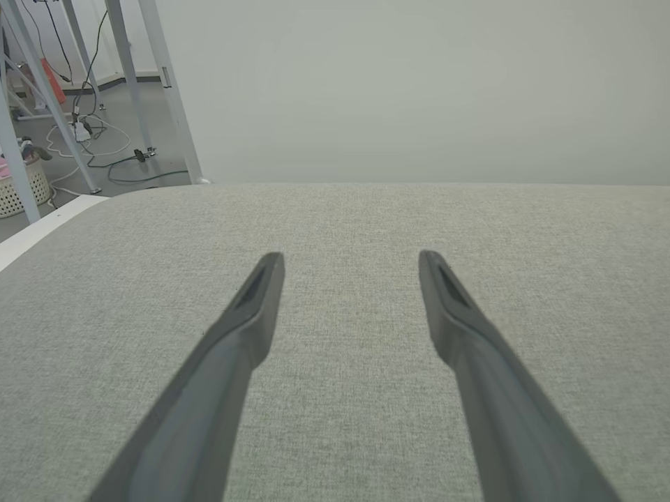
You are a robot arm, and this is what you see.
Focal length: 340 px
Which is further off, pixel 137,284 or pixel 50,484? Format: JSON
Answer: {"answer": "pixel 137,284"}
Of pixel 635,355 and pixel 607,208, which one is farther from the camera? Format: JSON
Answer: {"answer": "pixel 607,208"}
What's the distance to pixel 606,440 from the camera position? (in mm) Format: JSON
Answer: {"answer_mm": 163}
